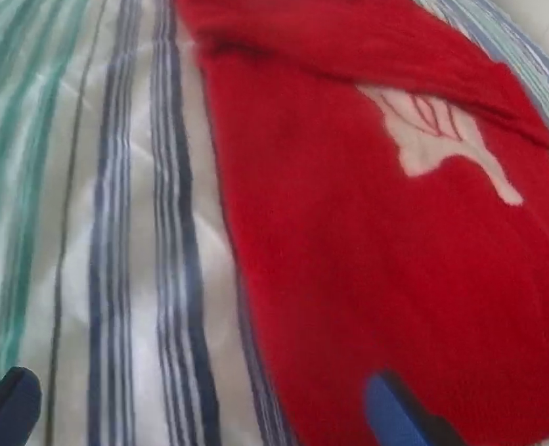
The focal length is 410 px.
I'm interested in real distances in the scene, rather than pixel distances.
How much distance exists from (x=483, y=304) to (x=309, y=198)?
0.111m

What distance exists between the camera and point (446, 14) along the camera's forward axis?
0.486m

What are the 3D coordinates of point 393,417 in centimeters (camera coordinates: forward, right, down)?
(9.5, 3.3, 4.9)

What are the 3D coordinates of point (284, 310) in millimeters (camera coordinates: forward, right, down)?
(157, 4, 34)

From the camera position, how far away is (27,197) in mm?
150

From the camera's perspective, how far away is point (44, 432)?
10.2cm

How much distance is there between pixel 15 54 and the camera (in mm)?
199

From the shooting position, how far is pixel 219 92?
0.751 ft

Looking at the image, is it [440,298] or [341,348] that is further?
[440,298]

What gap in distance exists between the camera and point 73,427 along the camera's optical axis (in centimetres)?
10.7

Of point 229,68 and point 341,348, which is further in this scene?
point 229,68

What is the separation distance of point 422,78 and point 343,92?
0.315 ft

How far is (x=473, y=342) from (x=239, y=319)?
12.1cm

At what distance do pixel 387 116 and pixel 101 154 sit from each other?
187 millimetres

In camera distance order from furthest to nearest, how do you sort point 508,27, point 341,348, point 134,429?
point 508,27, point 341,348, point 134,429

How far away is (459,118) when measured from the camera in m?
0.306

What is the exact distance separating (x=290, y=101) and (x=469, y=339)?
0.553 ft

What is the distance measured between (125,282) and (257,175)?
83 mm

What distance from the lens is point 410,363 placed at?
163 millimetres

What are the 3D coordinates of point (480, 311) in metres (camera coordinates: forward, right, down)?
(0.193, 0.112, 0.043)

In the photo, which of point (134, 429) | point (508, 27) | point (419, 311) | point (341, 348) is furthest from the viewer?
point (508, 27)

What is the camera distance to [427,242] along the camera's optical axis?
0.681 feet

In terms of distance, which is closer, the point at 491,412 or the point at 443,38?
the point at 491,412
